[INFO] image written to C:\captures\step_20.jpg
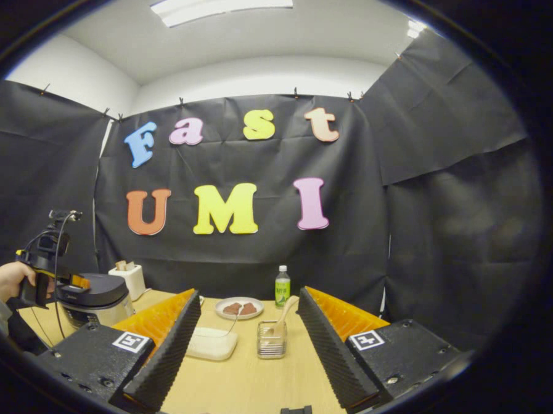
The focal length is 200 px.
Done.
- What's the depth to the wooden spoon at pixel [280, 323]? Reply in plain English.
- That's 44.7 cm.
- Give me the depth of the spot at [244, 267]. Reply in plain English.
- 101.0 cm.
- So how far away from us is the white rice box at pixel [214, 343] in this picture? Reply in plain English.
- It's about 38.4 cm away.
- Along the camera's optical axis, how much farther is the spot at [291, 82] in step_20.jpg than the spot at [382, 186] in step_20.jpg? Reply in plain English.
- The gap is 31.2 cm.
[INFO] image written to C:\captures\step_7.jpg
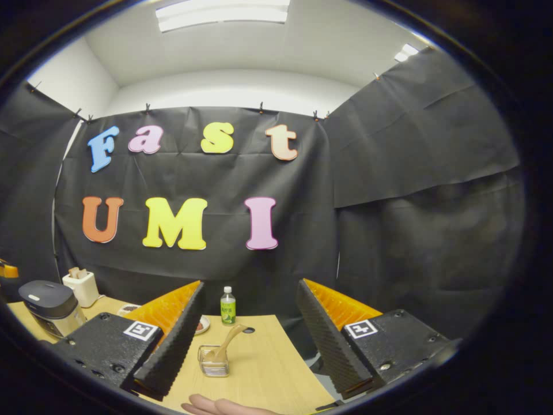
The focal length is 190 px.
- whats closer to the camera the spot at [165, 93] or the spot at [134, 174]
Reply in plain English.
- Pretty sure it's the spot at [134, 174].
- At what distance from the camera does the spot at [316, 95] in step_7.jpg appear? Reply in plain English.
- The depth is 146.2 cm.
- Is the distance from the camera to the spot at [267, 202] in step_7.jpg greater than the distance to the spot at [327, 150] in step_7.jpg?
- No.
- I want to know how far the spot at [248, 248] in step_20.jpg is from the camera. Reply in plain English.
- Roughly 103.3 cm from the viewpoint.
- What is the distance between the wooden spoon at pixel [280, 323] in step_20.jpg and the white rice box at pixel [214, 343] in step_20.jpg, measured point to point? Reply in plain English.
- Straight line: 19.0 cm.
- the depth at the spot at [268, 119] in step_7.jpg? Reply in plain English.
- Somewhere near 116.9 cm.
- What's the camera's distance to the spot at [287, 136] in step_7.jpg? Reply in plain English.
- Depth: 116.2 cm.
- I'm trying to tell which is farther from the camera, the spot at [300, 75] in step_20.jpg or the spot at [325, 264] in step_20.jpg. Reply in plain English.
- Looks like the spot at [300, 75] in step_20.jpg.
